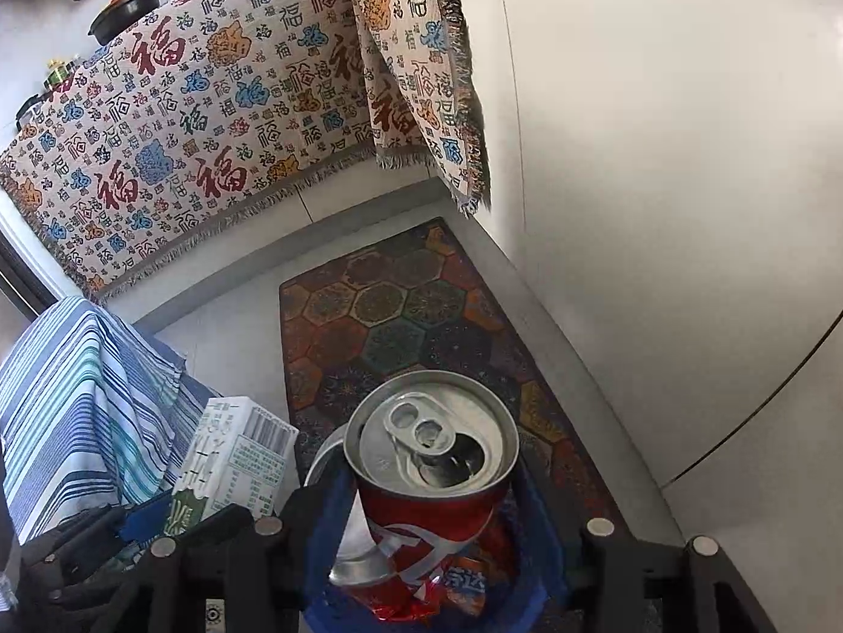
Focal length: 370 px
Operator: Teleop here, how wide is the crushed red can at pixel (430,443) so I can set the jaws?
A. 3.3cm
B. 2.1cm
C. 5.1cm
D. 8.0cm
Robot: C. 5.1cm
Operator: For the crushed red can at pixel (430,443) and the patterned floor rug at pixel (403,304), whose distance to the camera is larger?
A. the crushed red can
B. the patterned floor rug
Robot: B. the patterned floor rug
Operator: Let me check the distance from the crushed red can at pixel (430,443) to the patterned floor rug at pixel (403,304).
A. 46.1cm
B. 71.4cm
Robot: B. 71.4cm
